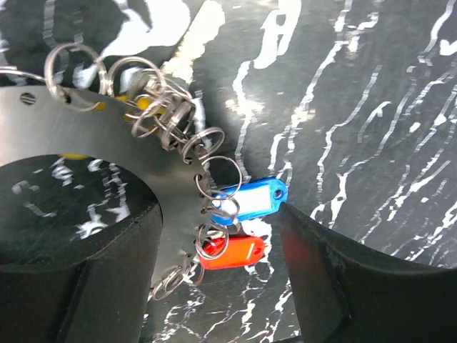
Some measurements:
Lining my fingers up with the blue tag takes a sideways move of 2.3 centimeters to the right.
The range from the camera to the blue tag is 16.2 centimeters.
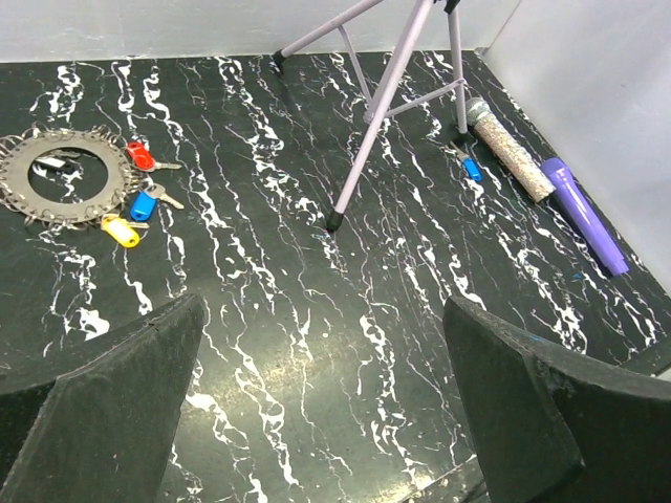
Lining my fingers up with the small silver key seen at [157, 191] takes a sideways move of 21.9 centimeters to the left.
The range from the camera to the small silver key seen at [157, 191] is 52.8 centimeters.
